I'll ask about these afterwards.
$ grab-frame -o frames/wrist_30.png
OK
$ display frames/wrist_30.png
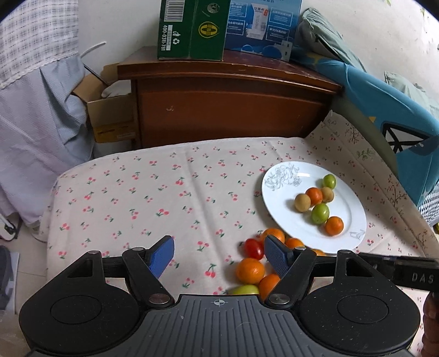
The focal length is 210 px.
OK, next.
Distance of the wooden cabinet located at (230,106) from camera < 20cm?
no
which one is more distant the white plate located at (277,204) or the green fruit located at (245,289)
the white plate
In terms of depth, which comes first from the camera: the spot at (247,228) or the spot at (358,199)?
the spot at (247,228)
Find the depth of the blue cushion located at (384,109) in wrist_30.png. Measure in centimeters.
29.5cm
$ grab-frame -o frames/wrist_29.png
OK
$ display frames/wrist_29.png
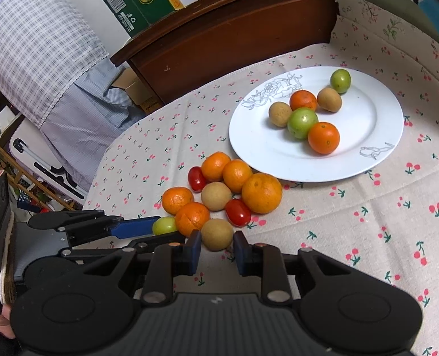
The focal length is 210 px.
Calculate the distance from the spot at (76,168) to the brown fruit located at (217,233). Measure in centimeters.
69.5cm
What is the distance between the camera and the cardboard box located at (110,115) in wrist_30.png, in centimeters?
45.1cm
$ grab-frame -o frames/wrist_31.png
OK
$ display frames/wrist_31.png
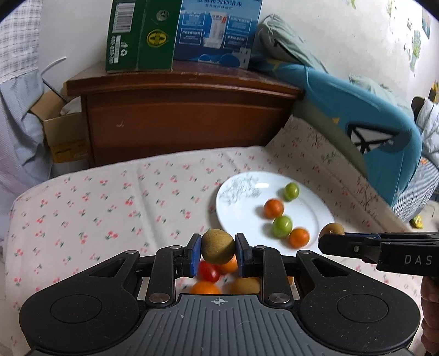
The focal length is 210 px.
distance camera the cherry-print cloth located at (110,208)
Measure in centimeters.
27.1cm
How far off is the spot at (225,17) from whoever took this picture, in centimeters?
42.7cm
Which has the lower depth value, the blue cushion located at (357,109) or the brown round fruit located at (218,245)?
the brown round fruit
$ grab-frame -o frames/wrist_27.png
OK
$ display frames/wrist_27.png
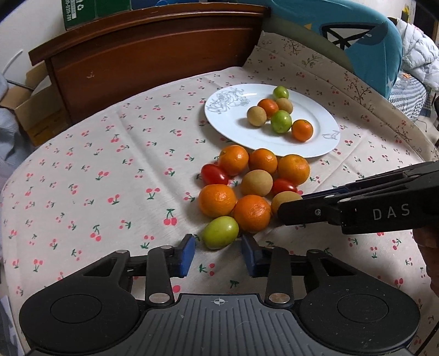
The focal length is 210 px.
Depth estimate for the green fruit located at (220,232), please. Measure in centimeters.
15.8cm
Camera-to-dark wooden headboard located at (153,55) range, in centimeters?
31.0cm
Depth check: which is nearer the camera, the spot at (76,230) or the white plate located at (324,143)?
the spot at (76,230)
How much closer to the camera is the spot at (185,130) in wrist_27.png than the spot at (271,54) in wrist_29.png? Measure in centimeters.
8.9cm
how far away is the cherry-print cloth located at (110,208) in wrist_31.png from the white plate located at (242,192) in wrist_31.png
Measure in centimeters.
21.3cm
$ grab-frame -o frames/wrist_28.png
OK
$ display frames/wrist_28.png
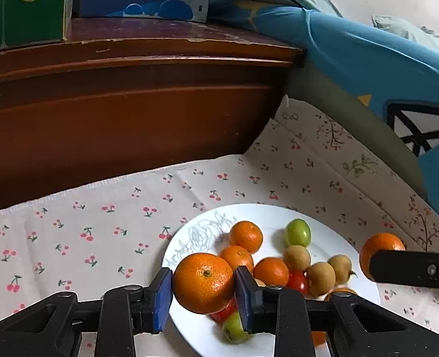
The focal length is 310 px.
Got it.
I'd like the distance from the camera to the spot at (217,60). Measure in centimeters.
33.6cm
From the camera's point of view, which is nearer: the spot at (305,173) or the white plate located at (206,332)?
the white plate located at (206,332)
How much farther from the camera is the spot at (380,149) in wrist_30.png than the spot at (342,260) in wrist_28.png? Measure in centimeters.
5.2cm
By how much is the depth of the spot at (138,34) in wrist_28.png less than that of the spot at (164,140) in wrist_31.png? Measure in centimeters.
9.3cm
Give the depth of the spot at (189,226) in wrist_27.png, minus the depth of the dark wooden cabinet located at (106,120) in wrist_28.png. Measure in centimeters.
-14.5cm
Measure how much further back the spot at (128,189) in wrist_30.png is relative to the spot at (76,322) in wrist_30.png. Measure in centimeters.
26.2cm
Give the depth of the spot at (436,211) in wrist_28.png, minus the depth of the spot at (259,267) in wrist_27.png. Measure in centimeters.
16.9cm
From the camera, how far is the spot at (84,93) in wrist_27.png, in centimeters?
28.2cm
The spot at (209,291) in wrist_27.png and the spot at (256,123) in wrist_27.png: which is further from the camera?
the spot at (256,123) in wrist_27.png
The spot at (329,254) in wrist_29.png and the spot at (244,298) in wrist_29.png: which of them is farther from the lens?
the spot at (329,254) in wrist_29.png
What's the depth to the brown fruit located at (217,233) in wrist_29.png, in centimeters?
13.9cm
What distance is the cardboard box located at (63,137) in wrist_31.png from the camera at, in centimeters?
39.3cm
